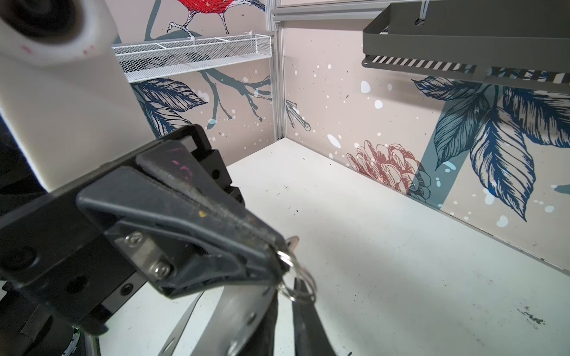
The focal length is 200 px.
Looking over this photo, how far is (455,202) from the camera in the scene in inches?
20.75

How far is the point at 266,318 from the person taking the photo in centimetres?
7.0

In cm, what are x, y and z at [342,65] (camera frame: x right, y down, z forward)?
(17.7, -31.0, 60.6)

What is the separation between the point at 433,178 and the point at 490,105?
0.640 feet

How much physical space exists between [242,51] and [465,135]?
2.091ft

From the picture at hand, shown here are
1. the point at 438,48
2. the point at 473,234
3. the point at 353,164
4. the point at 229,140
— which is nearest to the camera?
the point at 438,48

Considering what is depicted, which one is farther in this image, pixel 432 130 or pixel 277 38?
pixel 277 38

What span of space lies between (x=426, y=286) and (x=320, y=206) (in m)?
0.272

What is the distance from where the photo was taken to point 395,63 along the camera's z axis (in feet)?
1.254

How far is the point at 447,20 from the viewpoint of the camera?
371mm

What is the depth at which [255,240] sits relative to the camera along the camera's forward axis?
0.065 metres

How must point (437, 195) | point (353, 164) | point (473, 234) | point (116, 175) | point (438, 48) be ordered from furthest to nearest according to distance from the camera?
point (353, 164), point (437, 195), point (473, 234), point (438, 48), point (116, 175)

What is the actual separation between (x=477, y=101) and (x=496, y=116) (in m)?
0.046

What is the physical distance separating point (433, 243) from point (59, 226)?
58.7 centimetres

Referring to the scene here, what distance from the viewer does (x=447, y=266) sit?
16.42 inches

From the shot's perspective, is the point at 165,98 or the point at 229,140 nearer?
the point at 165,98

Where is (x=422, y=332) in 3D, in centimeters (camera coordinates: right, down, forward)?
(23.1, 24.7, 33.4)

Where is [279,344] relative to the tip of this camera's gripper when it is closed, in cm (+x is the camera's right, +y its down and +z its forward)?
(-0.7, 21.1, 23.5)

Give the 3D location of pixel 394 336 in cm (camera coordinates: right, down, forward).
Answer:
(18.3, 25.0, 33.1)

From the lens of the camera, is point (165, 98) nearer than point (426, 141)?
No

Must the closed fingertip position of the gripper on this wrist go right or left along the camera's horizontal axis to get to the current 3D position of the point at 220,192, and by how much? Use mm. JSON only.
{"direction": "left", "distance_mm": 24}

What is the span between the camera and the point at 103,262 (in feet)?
0.315

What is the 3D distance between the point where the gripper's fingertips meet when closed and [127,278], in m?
0.083

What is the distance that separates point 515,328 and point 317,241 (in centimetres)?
35.0

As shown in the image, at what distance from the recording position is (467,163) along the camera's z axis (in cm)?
48.0

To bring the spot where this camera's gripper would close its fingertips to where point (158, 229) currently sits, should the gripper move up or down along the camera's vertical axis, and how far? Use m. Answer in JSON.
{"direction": "up", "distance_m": 0.031}

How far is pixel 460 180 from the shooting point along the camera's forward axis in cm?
50.2
